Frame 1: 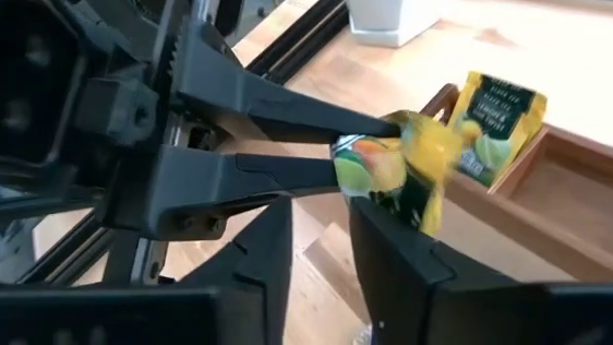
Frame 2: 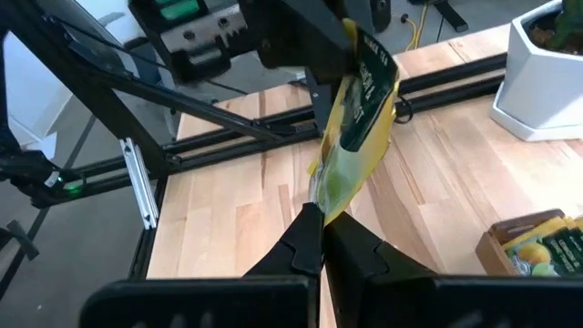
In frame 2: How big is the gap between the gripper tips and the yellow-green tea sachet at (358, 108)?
Estimated at 4.0 cm.

